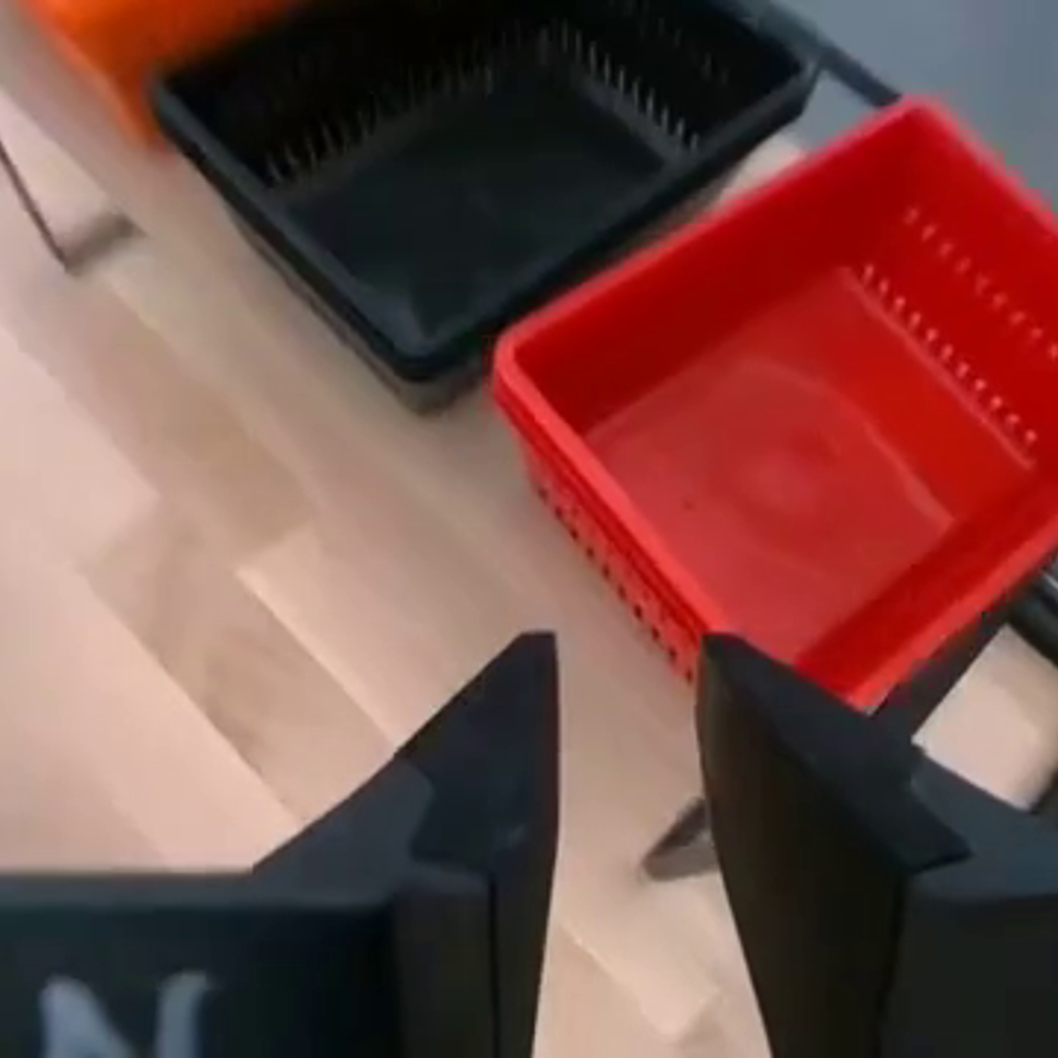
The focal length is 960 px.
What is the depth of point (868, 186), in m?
0.279
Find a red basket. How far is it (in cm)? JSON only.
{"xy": [844, 398], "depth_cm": 30.0}
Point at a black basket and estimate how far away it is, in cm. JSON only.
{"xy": [448, 145], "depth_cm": 32.5}
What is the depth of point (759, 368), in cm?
30.0
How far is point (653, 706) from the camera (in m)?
0.422
